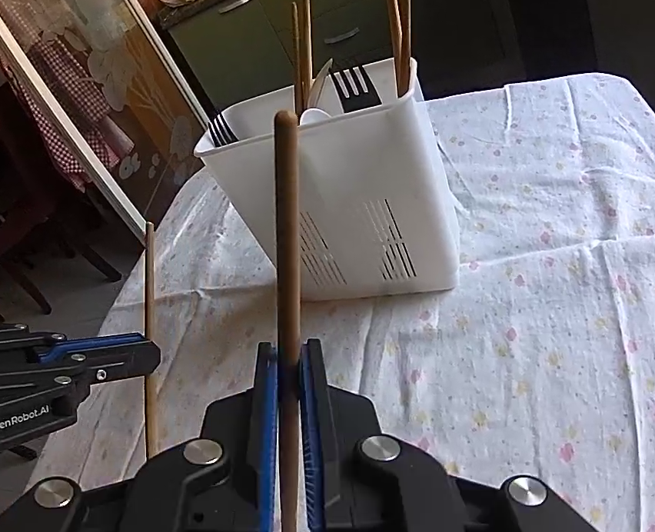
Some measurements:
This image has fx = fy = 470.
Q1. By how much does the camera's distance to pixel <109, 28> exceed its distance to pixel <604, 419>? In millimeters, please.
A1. The additional distance from the camera to pixel <109, 28>, beyond pixel <604, 419>, is 1118 mm.

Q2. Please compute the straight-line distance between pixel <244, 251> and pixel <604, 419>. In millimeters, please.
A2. As the crow flies, pixel <244, 251> to pixel <604, 419> is 353 mm.

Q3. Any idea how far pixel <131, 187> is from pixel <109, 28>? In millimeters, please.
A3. Pixel <131, 187> and pixel <109, 28> sit about 603 mm from each other.

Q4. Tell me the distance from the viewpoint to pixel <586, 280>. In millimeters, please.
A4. Seen from the camera, pixel <586, 280> lies at a depth of 289 mm.

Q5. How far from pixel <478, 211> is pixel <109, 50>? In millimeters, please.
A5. Pixel <109, 50> and pixel <478, 211> are 1429 mm apart.

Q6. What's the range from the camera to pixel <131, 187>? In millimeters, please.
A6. The camera sees pixel <131, 187> at a depth of 1297 mm.

